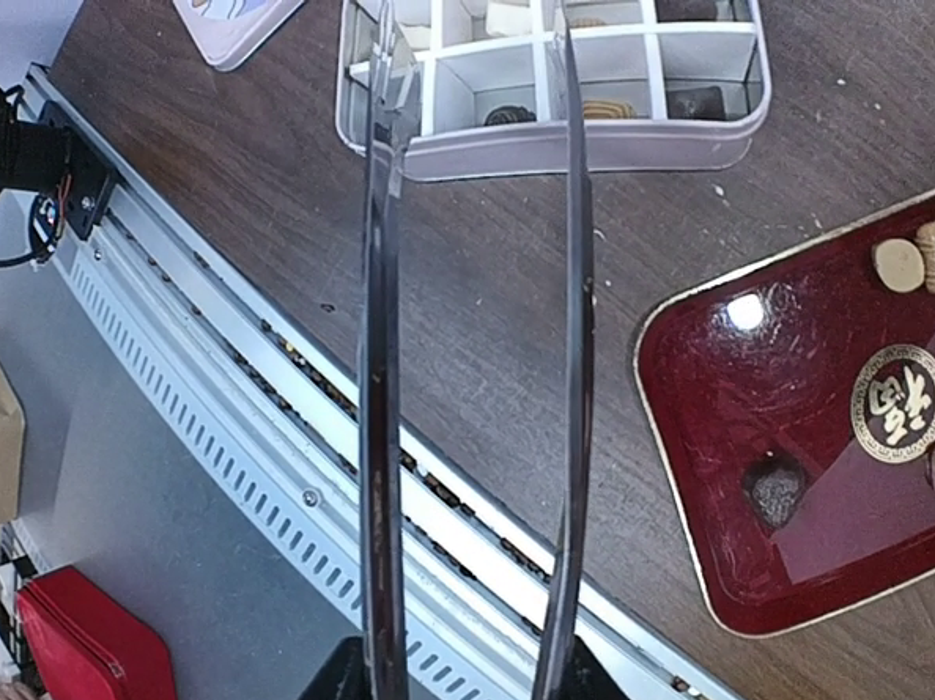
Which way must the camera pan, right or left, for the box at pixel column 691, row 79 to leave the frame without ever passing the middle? Left.
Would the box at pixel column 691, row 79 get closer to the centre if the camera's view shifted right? Yes.
